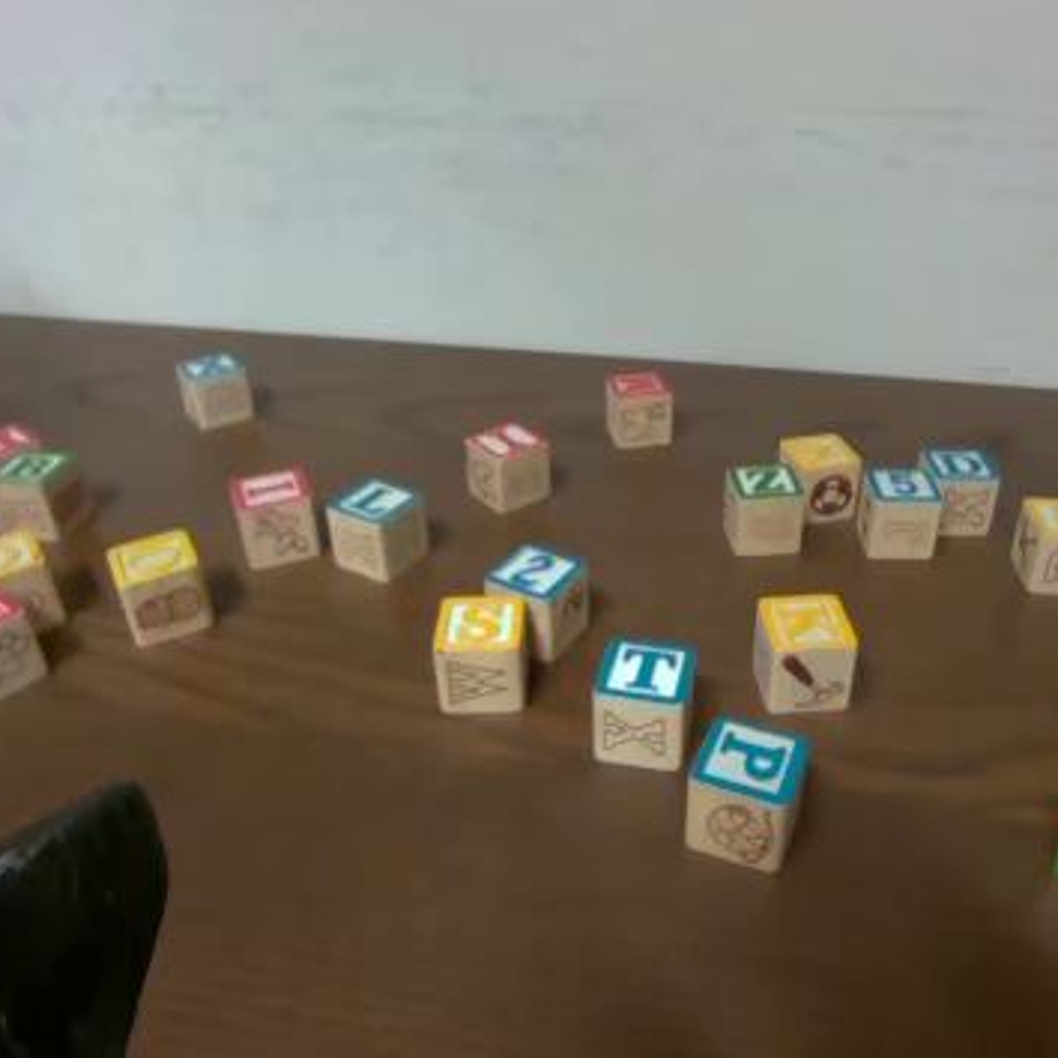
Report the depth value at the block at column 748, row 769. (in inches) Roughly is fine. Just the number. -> 11
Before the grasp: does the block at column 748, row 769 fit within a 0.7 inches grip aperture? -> No
